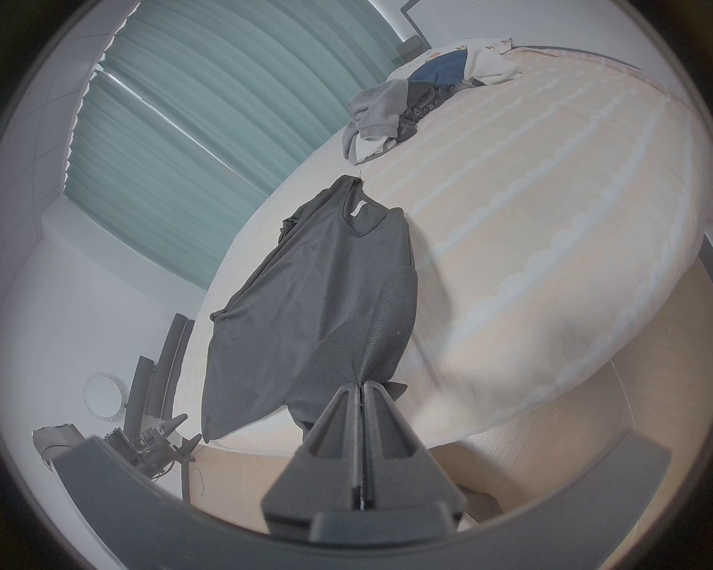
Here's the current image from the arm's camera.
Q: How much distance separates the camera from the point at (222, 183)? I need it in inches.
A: Roughly 54.7 in.
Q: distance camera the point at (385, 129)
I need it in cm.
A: Roughly 32.1 cm.
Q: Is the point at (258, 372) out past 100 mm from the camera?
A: Yes.
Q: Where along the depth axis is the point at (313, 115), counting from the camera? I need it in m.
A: Roughly 1.157 m.
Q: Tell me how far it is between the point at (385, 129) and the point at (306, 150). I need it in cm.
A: Roughly 137.9 cm.
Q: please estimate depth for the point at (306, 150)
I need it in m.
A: Roughly 1.351 m.
